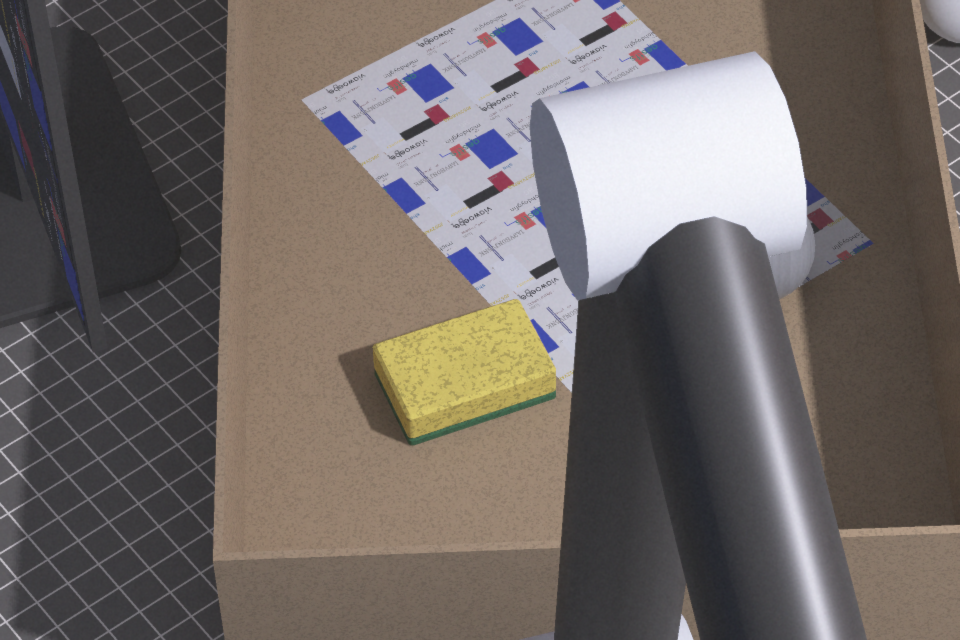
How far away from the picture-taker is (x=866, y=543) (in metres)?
1.54

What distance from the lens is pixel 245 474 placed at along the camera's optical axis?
1716 mm

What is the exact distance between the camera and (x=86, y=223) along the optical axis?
182.6 centimetres

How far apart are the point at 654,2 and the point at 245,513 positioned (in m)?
0.46

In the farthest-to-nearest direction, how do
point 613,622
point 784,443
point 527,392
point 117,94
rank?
point 117,94 > point 527,392 > point 613,622 > point 784,443

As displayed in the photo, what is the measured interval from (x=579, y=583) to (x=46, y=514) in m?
0.47

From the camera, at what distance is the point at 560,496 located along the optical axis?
5.585 feet

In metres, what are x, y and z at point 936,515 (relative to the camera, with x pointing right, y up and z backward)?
(0.251, -0.107, -1.689)

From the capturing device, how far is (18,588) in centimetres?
167.4

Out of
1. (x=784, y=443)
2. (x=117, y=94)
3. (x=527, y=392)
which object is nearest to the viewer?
(x=784, y=443)

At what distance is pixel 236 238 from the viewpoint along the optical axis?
5.633 ft

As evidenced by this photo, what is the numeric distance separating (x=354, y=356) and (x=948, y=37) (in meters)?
0.43

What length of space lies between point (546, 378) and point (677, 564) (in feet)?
1.38

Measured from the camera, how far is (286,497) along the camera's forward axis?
1705mm

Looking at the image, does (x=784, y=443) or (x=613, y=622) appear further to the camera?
(x=613, y=622)

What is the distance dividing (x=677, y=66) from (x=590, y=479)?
697 mm

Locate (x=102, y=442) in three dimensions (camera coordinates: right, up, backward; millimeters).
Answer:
(-213, -69, -1736)

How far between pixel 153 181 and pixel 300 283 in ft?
0.39

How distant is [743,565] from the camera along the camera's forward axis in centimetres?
105.4

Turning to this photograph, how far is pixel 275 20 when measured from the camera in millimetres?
1940

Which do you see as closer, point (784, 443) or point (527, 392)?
point (784, 443)

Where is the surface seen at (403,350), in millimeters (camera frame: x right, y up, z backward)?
(-43, -17, -1735)

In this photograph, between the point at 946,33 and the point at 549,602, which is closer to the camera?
the point at 549,602
